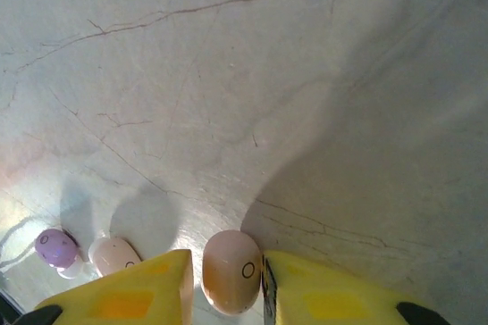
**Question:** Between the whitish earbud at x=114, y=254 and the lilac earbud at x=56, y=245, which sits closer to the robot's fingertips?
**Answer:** the whitish earbud

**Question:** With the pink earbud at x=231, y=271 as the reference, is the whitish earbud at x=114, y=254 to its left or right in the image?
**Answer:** left

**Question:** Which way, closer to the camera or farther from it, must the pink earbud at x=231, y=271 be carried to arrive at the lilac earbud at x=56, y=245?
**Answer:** farther

